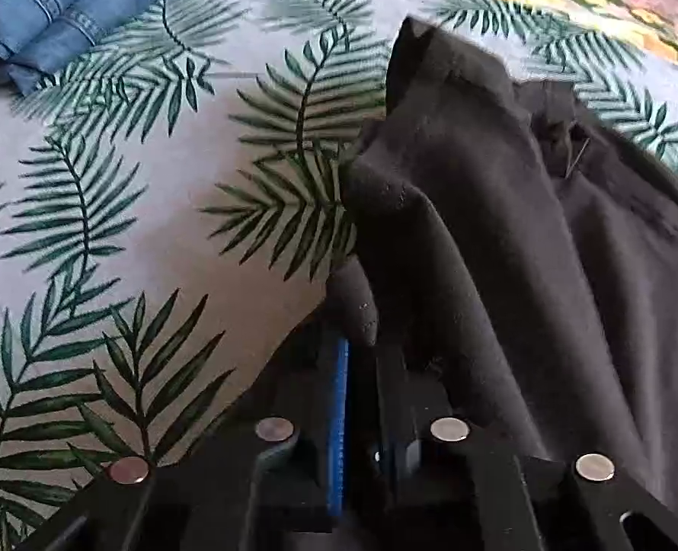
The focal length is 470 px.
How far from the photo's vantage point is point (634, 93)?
0.686 ft

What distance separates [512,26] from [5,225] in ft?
0.941

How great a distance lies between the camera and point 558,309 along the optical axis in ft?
0.384

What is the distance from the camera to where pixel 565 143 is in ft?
0.549

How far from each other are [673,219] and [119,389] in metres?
0.201

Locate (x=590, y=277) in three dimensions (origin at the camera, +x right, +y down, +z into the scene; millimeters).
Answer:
(78, 2, 137)

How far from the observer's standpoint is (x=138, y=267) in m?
0.158

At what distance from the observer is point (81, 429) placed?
0.125m

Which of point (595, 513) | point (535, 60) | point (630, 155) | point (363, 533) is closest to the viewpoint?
point (595, 513)

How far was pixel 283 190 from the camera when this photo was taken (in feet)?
0.576

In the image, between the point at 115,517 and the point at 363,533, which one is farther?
the point at 363,533

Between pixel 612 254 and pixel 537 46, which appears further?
pixel 537 46

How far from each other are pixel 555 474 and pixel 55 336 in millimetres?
150

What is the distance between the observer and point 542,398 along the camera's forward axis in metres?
0.110

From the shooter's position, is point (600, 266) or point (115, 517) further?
point (600, 266)

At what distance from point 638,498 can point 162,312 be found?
0.137 meters

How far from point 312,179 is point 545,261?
92 millimetres

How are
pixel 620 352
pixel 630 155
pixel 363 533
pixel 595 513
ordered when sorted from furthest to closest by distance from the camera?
pixel 630 155
pixel 620 352
pixel 363 533
pixel 595 513

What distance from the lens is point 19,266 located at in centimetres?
15.8

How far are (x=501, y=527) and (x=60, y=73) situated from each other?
0.298 m

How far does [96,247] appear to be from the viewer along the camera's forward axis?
0.533 feet

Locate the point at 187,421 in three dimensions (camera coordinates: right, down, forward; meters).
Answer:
(-0.043, 0.042, 0.128)

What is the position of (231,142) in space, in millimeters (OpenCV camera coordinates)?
(-45, -55, 192)
